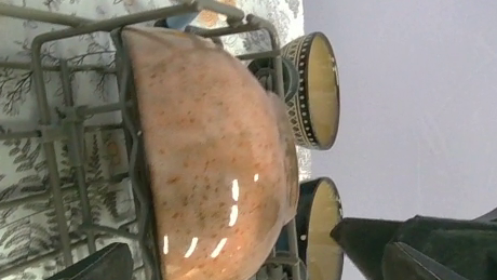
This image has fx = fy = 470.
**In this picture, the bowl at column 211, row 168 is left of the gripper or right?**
I'd say left.

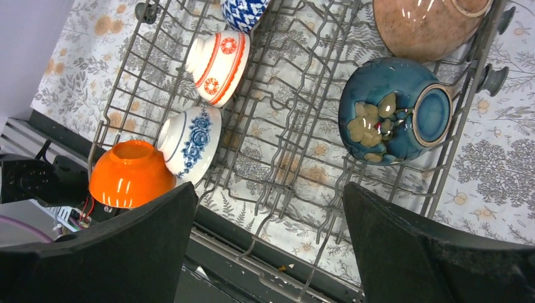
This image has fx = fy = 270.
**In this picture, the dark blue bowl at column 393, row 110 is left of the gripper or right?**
I'd say right.

